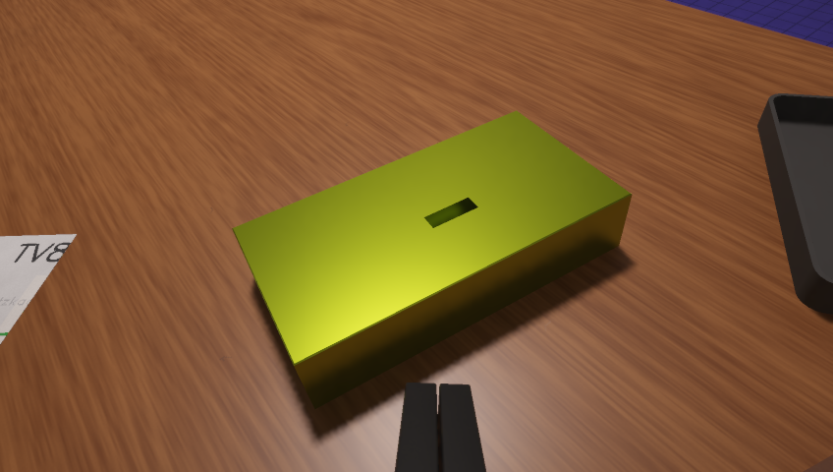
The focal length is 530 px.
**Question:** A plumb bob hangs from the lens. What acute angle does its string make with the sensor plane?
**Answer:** Around 45°.

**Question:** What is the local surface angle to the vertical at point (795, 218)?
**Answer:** Around 2°.

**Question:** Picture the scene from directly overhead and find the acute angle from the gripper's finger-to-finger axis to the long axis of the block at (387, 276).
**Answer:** Around 31°.

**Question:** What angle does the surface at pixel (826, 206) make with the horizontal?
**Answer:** Around 0°.

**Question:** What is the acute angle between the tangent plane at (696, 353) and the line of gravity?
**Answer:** Around 90°.

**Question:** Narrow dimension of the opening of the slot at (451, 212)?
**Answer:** Around 8mm.

